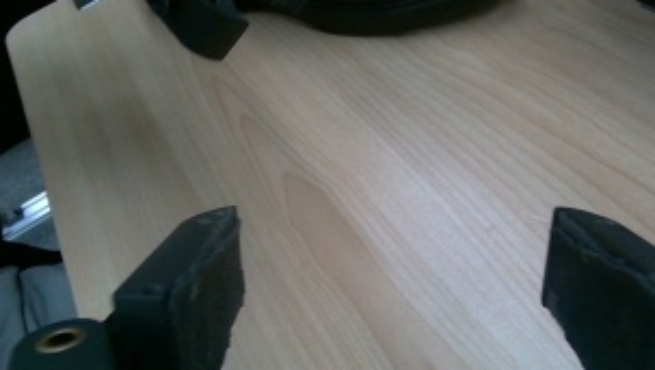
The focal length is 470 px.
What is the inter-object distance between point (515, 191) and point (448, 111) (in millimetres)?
62

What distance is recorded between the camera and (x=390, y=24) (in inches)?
11.76

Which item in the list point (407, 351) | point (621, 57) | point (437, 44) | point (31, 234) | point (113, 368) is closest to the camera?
point (113, 368)

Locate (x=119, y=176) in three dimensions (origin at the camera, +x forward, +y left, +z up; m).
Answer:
(0.293, 0.125, 0.005)

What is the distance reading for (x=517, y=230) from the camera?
20.7 centimetres

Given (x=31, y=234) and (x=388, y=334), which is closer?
(x=388, y=334)

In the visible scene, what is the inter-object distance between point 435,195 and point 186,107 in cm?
17.6

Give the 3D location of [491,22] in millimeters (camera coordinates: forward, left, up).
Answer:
(290, -102, 100)

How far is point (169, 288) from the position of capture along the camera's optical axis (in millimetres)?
69

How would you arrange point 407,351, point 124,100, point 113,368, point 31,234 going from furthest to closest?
point 31,234
point 124,100
point 407,351
point 113,368

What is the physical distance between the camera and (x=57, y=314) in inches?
10.54

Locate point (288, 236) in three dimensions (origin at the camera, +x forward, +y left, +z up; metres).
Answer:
(0.236, 0.019, -0.026)

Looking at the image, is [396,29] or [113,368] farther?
[396,29]

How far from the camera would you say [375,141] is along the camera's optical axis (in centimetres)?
25.8

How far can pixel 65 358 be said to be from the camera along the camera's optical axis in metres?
0.063

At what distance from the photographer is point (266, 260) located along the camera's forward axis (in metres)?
0.232

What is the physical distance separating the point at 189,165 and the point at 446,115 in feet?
0.495

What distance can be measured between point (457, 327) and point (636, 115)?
14.2 centimetres

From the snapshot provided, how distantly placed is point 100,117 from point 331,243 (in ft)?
0.659

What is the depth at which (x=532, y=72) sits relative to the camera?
25.8 centimetres

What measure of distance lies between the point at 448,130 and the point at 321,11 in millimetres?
125

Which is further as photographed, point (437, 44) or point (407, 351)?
point (437, 44)

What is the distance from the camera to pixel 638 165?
0.210 metres
